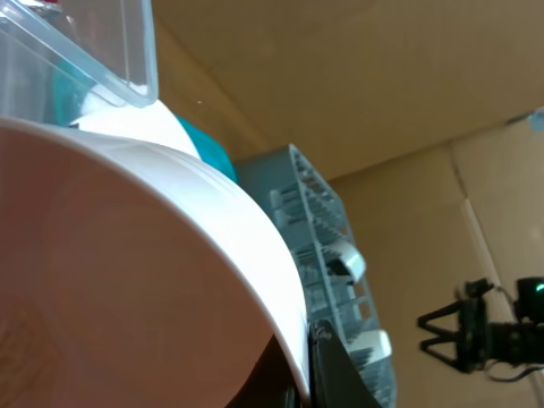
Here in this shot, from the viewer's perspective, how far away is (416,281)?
1082 mm

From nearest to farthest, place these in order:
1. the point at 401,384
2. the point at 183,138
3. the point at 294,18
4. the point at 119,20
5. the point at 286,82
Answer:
the point at 119,20
the point at 183,138
the point at 294,18
the point at 286,82
the point at 401,384

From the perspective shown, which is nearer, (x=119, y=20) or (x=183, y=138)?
(x=119, y=20)

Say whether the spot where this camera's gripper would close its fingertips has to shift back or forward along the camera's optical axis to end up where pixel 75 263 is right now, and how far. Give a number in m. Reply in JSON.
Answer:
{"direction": "forward", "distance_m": 0.032}

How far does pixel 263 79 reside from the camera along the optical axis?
0.68 meters

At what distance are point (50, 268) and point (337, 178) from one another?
1.16 meters

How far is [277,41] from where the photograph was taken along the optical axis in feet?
1.97

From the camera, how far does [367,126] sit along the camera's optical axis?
36.37 inches

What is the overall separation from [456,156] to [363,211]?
344 mm

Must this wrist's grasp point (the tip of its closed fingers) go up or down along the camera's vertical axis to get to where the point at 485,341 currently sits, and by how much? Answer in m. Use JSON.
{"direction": "down", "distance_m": 0.168}

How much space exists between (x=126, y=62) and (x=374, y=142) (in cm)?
88.2

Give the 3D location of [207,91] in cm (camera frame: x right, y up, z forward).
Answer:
(-10.2, 18.2, 60.6)

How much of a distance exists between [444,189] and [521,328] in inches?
26.41

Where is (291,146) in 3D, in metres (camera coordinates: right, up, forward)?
(0.033, 0.091, 0.585)

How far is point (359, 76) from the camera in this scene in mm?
726

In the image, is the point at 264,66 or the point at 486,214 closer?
the point at 264,66

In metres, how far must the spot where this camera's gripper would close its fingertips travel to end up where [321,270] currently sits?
0.43

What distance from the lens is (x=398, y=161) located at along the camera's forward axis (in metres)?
1.19

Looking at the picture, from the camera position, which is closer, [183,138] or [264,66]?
[183,138]

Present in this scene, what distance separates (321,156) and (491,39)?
1.627 ft

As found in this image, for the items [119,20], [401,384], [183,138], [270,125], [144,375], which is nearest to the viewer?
[144,375]

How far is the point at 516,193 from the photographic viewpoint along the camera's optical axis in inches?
41.05

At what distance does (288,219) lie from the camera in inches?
21.51

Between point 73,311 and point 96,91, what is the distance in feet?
0.35

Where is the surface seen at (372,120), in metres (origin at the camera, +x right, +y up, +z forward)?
(0.250, 0.207, 0.898)

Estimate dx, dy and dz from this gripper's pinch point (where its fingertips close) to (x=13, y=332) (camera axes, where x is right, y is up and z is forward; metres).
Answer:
(-0.092, -0.008, 0.032)

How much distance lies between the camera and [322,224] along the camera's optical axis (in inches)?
27.66
